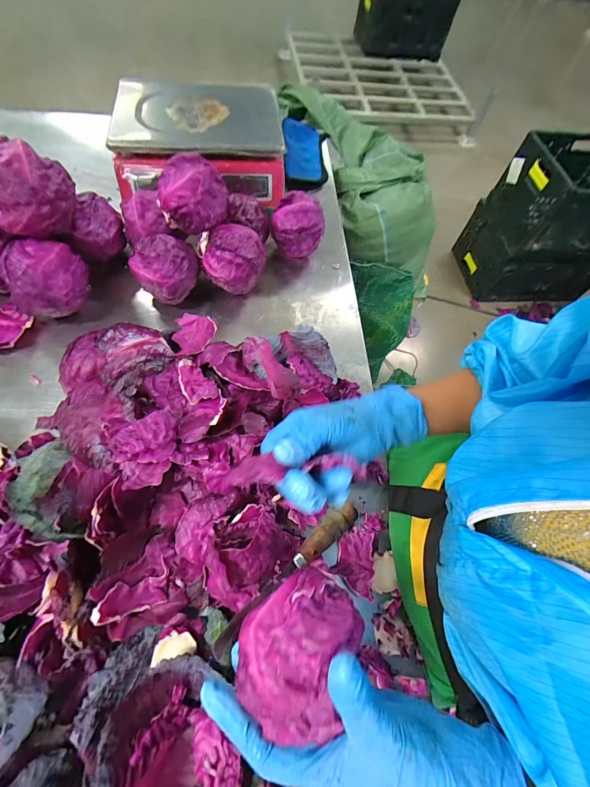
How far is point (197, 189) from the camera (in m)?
0.460
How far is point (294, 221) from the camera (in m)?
0.562
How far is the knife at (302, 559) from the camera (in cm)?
37.9
